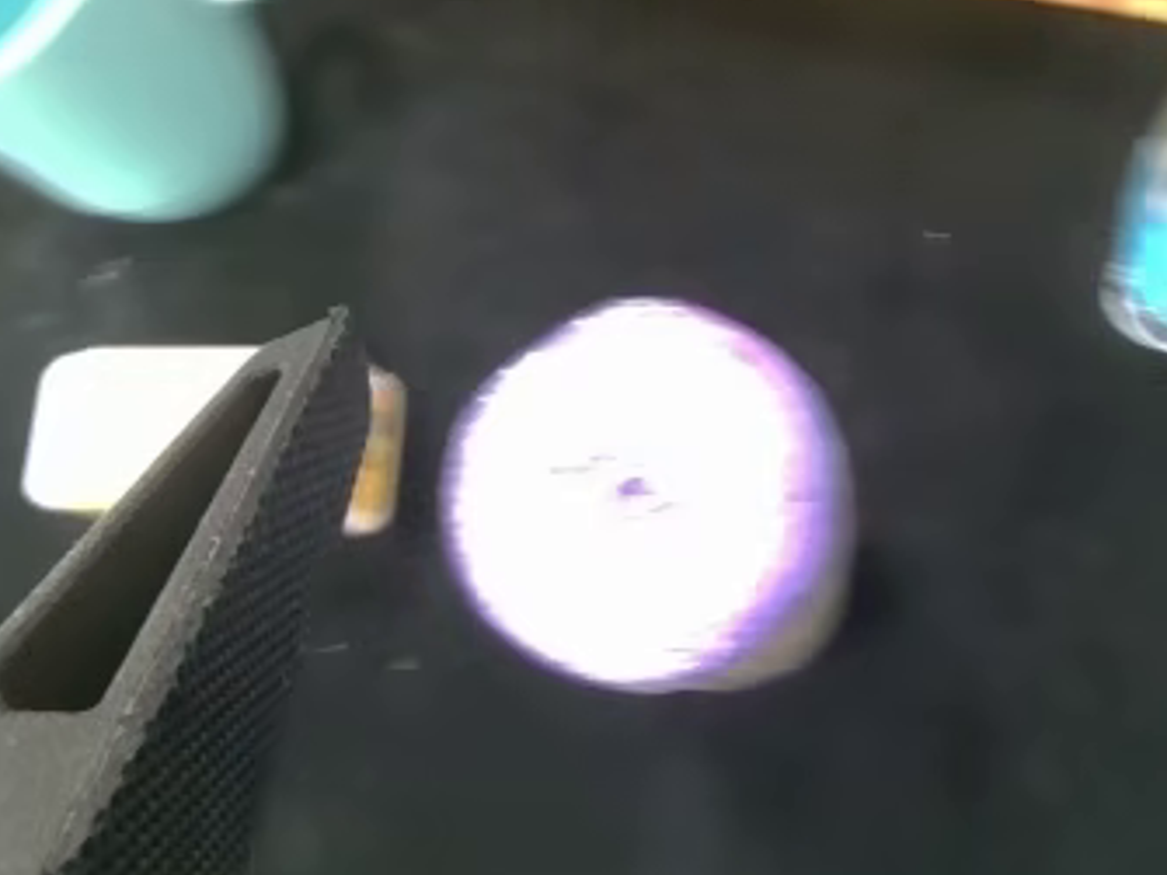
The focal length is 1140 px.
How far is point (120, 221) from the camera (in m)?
0.350
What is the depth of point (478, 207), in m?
0.330
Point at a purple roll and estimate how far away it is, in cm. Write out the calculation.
Position in the image: (649, 496)
Edge pixels: (646, 301), (646, 688)
Span in pixels = 688 − 301 = 387 px
Real span ≈ 6.3 cm
Distance from the camera = focal length × real span / span in pixels = 1140 × 6.3 / 387 = 18.6 cm
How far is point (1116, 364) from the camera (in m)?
0.288
